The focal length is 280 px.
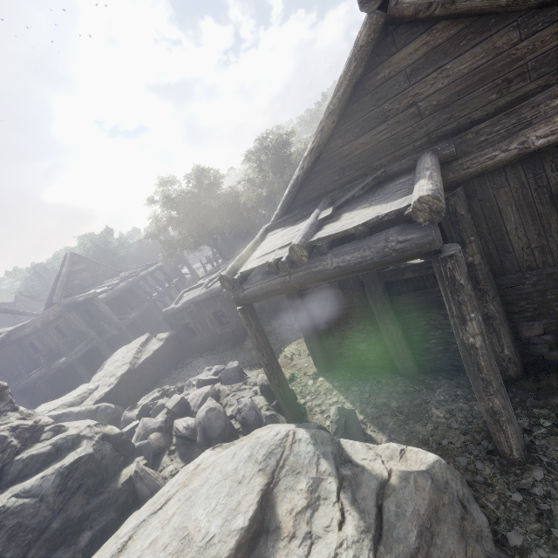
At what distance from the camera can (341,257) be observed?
15.9 ft

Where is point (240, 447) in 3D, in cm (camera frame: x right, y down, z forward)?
(-71, 309, 511)

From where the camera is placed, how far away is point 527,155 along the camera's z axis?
184 inches

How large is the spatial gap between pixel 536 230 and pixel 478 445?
13.3 ft

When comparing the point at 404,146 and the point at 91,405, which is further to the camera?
the point at 91,405

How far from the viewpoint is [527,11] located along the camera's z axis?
4023 millimetres

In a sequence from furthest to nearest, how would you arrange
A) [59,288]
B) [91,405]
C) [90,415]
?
1. [59,288]
2. [91,405]
3. [90,415]

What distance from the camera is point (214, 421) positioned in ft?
24.3

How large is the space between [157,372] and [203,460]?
1025cm

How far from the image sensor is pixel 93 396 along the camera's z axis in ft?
38.7

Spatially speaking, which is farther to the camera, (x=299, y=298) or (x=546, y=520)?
(x=299, y=298)

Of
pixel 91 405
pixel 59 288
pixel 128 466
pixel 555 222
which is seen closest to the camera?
pixel 555 222

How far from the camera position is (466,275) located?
4.03 m

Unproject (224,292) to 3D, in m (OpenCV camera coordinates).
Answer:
(-2.66, 0.66, 13.63)

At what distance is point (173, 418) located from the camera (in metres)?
8.50

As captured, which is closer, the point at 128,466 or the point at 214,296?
the point at 128,466

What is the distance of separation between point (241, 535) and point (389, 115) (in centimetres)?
735

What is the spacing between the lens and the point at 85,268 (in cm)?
2239

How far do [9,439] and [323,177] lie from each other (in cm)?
911

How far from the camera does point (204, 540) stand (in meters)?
3.93

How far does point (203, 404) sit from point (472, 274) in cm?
759

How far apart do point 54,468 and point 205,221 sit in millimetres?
25098

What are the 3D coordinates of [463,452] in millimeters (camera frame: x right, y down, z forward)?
(3405, 3196, 5152)
